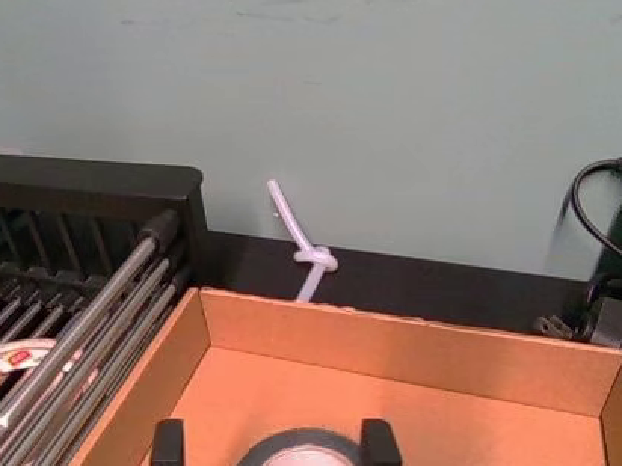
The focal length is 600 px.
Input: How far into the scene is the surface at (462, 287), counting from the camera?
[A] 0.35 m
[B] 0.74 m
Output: A
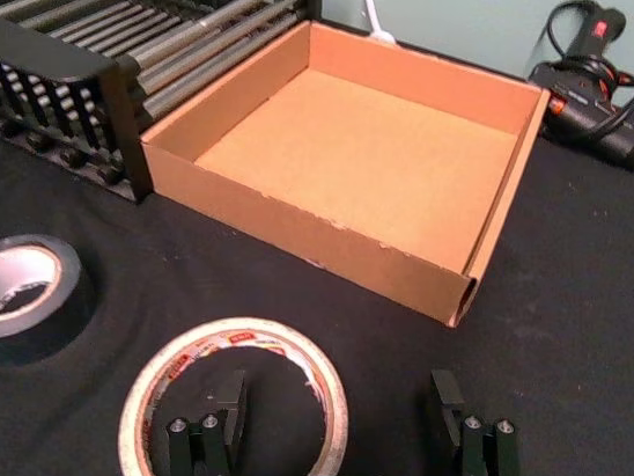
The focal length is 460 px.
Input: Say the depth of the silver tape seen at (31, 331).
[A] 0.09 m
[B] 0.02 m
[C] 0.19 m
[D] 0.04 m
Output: C
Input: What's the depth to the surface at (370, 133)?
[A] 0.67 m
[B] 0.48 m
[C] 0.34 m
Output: C
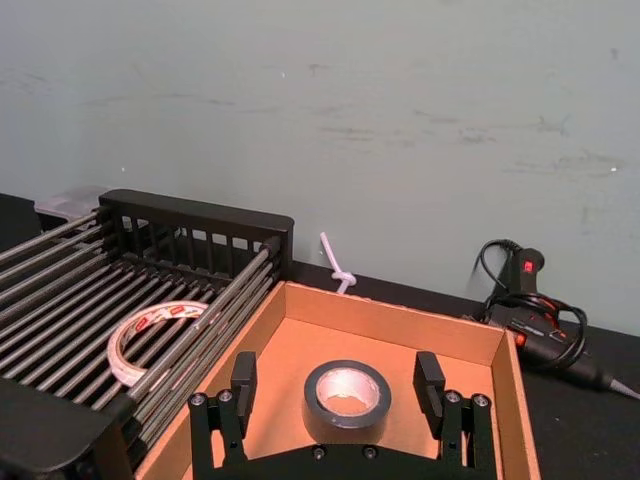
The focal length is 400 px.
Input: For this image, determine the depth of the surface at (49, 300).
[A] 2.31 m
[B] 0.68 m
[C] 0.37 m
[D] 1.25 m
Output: C
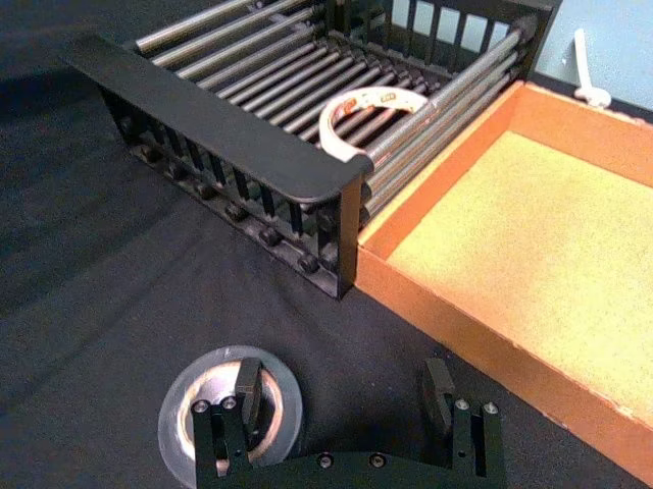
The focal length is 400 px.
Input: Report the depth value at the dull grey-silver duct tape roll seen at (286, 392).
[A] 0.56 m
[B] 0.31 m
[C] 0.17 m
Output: C
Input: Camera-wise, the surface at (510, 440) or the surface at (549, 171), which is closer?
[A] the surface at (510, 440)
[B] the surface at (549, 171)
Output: A
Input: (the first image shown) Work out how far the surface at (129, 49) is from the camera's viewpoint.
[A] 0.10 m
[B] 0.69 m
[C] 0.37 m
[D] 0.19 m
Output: C
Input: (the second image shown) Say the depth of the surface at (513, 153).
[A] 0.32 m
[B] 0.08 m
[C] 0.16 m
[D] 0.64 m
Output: A
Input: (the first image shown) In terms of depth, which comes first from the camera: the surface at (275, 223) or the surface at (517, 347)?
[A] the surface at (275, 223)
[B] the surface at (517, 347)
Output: B
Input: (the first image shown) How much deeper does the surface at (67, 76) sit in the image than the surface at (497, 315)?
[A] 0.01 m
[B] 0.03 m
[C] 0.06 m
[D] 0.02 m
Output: C
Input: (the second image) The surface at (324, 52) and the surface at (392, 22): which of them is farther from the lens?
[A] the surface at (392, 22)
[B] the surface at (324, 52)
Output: A
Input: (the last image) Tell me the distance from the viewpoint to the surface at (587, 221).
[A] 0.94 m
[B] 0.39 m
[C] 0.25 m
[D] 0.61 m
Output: C
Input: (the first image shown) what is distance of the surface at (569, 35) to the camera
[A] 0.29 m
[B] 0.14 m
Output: A
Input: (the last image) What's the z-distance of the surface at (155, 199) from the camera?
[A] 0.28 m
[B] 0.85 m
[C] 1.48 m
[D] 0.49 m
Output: A
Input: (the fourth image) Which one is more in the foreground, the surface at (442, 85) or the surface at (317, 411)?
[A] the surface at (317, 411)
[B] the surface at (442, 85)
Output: A
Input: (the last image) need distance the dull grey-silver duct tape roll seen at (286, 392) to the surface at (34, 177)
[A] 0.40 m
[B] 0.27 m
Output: B
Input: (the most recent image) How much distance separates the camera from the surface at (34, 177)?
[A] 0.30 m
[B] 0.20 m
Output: A
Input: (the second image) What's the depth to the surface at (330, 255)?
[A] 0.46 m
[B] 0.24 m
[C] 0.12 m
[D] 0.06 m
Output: B
